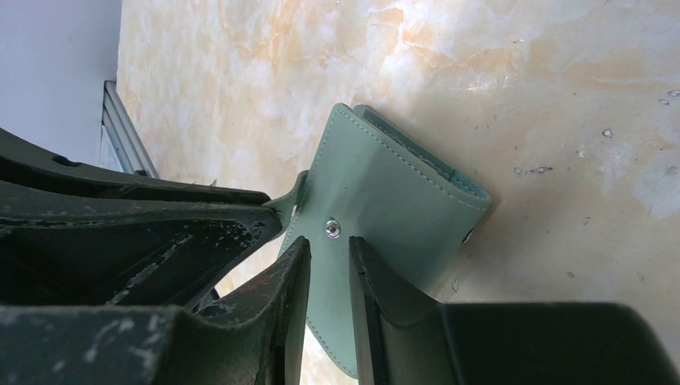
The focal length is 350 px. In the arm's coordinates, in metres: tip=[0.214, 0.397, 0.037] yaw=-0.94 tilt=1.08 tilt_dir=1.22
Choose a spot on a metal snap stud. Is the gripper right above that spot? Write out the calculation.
Metal snap stud: at (331, 224)
Where the gripper would land: (344, 240)
Gap right in the picture ≈ -0.008 m
Gap up in the picture ≈ 0.006 m
Picture right, in the arm's axes = (cos(yaw), sin(yaw)) = (cos(-0.94), sin(-0.94)) = (0.590, -0.808)
Picture up, in the arm's axes = (-sin(yaw), cos(yaw)) = (0.808, 0.590)
Move = gap right × picture right + gap up × picture up = -0.008 × (0.590, -0.808) + 0.006 × (0.808, 0.590) = (0.000, 0.010) m
Target = tip + move = (0.214, 0.397) + (0.000, 0.010) = (0.214, 0.407) m
Length of the move = √(0.000² + 0.010²) = 0.010 m
Lined up (within 0.02 m)? 0.010 < 0.02, so yes
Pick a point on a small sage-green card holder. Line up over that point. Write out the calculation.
Small sage-green card holder: at (400, 200)
Where the gripper would land: (344, 240)
Gap right in the picture ≈ 0.030 m
Gap up in the picture ≈ 0.019 m
Picture right, in the arm's axes = (cos(yaw), sin(yaw)) = (cos(-0.94), sin(-0.94)) = (0.590, -0.808)
Picture up, in the arm's axes = (-sin(yaw), cos(yaw)) = (0.808, 0.590)
Move = gap right × picture right + gap up × picture up = 0.030 × (0.590, -0.808) + 0.019 × (0.808, 0.590) = (0.033, -0.013) m
Target = tip + move = (0.214, 0.397) + (0.033, -0.013) = (0.247, 0.384) m
Length of the move = √(0.033² + (-0.013)²) = 0.035 m
Lined up before the move (within 0.02 m)? 0.035 ≥ 0.02, so no
